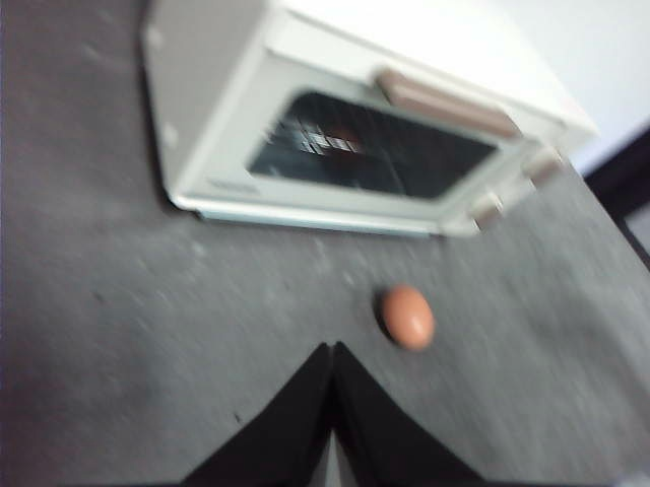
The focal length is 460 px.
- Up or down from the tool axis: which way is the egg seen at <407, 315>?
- It's down.
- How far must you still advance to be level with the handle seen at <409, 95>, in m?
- I'd say 0.192 m.
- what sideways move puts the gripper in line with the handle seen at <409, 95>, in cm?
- 4.6 cm to the right, roughly.
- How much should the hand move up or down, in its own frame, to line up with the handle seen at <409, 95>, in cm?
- Move the gripper 5.7 cm up.
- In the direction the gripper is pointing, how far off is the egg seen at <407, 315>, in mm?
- Estimated 265 mm.
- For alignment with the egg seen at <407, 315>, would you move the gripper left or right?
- Right, I think.
